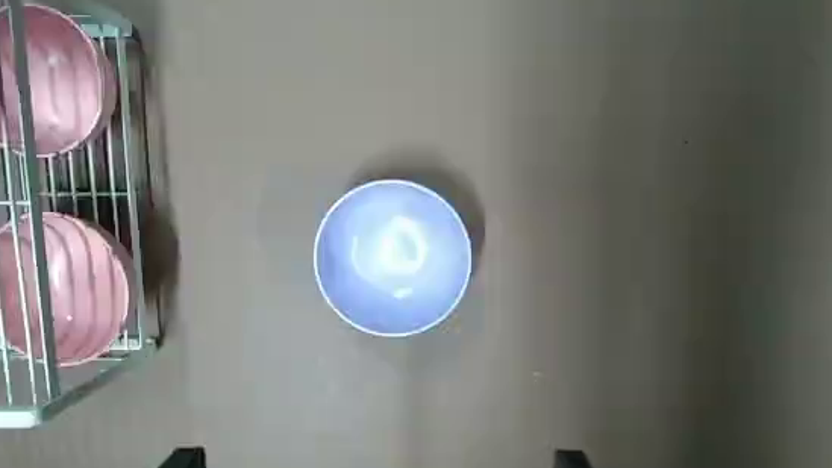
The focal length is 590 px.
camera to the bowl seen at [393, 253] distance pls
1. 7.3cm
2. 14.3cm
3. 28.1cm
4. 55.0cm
4
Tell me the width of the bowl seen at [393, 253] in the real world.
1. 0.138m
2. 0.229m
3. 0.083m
1
